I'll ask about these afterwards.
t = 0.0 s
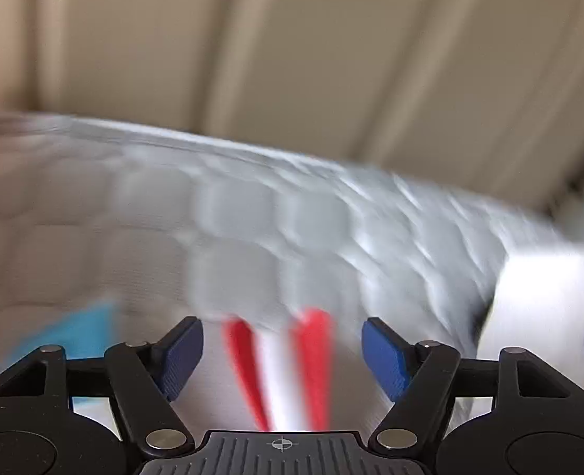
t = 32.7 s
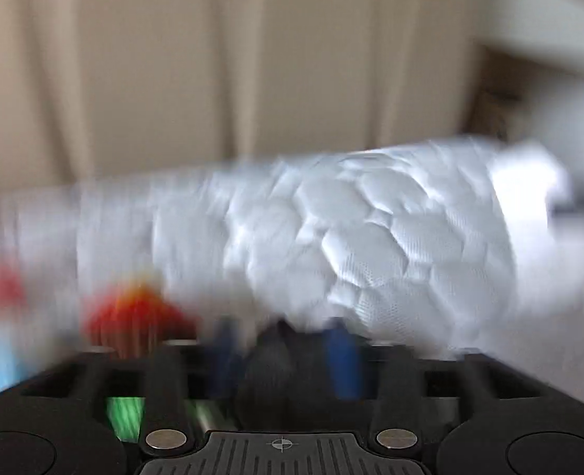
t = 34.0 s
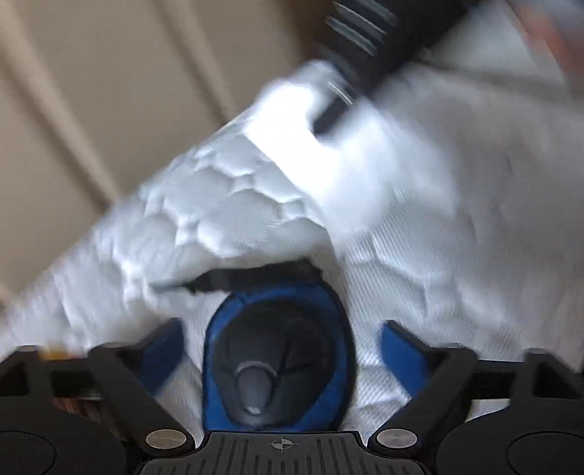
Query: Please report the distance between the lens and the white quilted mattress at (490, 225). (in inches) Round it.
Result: 10 in
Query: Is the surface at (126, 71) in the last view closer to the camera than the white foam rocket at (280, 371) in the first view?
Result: nope
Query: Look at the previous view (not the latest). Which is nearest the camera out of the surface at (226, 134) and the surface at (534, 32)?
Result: the surface at (226, 134)
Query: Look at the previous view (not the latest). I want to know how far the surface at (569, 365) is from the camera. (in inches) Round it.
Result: 10 in
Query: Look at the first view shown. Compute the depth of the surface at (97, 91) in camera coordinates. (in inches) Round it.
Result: 13 in
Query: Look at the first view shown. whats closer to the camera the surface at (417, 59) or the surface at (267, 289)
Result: the surface at (267, 289)
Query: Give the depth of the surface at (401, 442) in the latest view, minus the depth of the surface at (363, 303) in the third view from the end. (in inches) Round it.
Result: -10 in
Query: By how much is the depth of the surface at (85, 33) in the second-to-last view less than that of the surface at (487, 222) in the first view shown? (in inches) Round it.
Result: 6 in
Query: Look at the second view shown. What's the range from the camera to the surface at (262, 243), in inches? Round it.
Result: 13 in
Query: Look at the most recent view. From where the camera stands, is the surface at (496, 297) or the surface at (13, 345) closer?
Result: the surface at (496, 297)
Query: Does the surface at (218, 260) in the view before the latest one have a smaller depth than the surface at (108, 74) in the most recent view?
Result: yep
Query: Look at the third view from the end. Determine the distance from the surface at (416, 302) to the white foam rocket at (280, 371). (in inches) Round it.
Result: 6 in
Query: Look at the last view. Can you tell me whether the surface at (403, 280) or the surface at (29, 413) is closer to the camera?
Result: the surface at (29, 413)
